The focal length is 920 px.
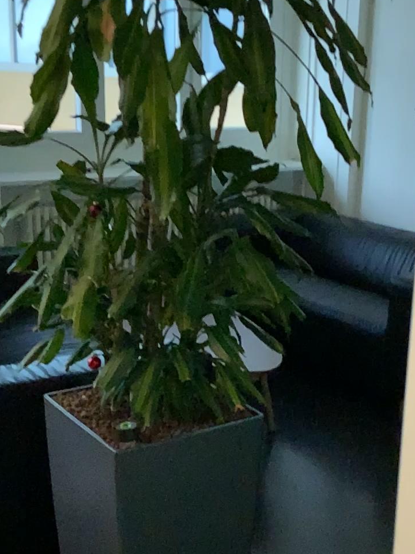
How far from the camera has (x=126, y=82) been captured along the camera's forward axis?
5.72ft

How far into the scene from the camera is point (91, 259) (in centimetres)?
198

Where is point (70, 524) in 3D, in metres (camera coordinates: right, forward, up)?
(-0.34, 2.24, -0.61)

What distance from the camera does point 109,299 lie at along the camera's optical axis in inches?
80.9

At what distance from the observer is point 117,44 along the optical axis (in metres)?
1.73

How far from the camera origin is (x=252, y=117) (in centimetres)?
186

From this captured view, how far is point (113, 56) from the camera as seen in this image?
1.74 metres

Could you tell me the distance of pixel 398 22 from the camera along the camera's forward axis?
501cm

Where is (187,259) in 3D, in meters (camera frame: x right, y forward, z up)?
(-0.04, 1.96, 0.04)

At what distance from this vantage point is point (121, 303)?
6.77 ft

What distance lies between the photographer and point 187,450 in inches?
79.4
